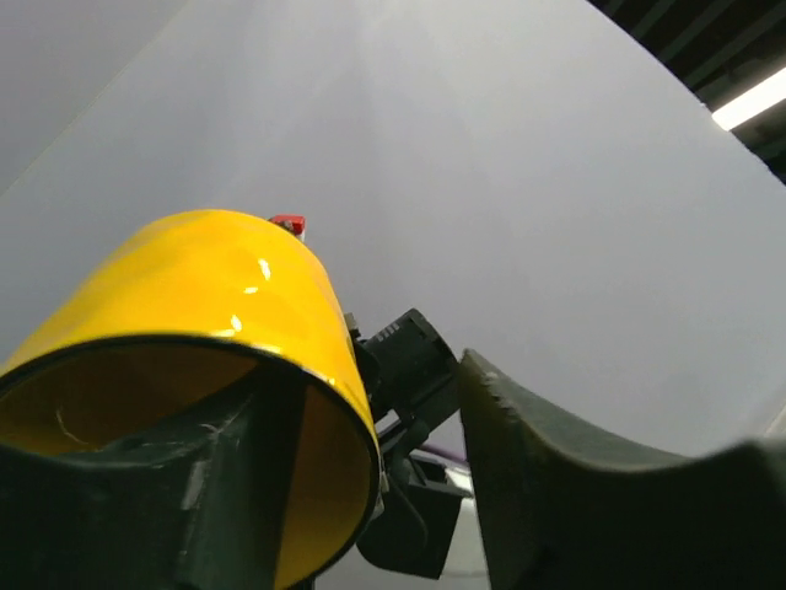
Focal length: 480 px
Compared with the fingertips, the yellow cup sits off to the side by 0.04 m left.
